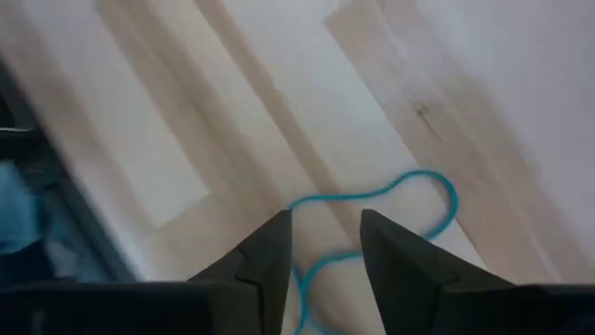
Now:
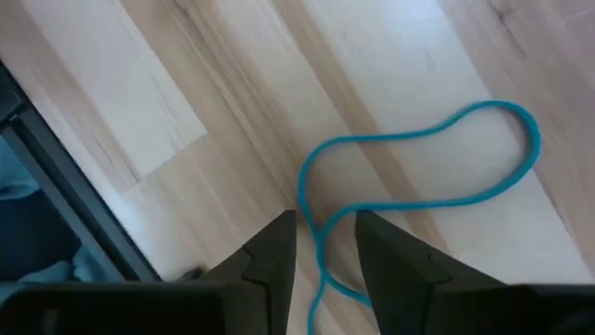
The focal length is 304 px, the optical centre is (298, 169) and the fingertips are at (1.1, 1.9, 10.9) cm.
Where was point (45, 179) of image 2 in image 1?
[73, 230]
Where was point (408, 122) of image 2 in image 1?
[362, 185]
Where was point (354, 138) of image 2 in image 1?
[323, 197]
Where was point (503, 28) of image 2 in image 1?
[422, 120]
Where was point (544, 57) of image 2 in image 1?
[454, 140]
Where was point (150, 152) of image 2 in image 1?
[165, 207]
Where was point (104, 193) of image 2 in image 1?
[123, 242]
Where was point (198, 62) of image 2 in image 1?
[206, 141]
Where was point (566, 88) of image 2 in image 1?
[471, 161]
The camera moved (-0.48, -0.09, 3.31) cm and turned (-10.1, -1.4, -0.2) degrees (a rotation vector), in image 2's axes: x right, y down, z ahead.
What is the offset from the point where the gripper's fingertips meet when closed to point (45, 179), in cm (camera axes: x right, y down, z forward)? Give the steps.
Same point in image 1: (73, 230)
Lens distortion: small
With the camera's turn undone = (73, 230) rotated by (10.1, 1.4, 0.2) degrees = (88, 174)
Shift in x = 88 - 45 = 43 px
Pixels from centre = 88 - 298 = -210 px
Depth = (focal length * move right - pixels from centre * move ahead) / shift = (304 * (-0.48) - (-210) * 3.31) / 43 = (-145.92 - (-695.1)) / 43 = 549.18 / 43 = 12.8 cm
Right of the camera = (x - centre x) * depth / focal length = (45 - 298) * 12.8 / 304 = -10.7 cm
Down from the camera = (y - centre y) * depth / focal length = (179 - 169) * 12.8 / 304 = 0.4 cm
Offset = (right, down, depth) - fingertips = (-10.7, 0.4, 12.8) - (1.1, 1.9, 10.9) = (-11.8, -1.5, 1.9) cm
Would the fingertips close on that exact spot? no
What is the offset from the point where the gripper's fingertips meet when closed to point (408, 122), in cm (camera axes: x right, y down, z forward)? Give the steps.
Same point in image 1: (362, 185)
Lens distortion: small
With the camera's turn undone = (362, 185) rotated by (10.1, 1.4, 0.2) degrees = (370, 131)
Shift in x = 370 - 408 = -38 px
Pixels from centre = 370 - 298 = 72 px
Depth = (focal length * move right - pixels from centre * move ahead) / shift = (304 * (-0.48) - 72 * 3.31) / (-38) = (-145.92 - 238.32) / (-38) = -384.24 / (-38) = 10.1 cm
Right of the camera = (x - centre x) * depth / focal length = (408 - 298) * 10.1 / 304 = 3.7 cm
Down from the camera = (y - centre y) * depth / focal length = (122 - 169) * 10.1 / 304 = -1.6 cm
Offset = (right, down, depth) - fingertips = (3.7, -1.6, 10.1) - (1.1, 1.9, 10.9) = (2.6, -3.5, -0.8) cm
Would the fingertips close on that exact spot? no
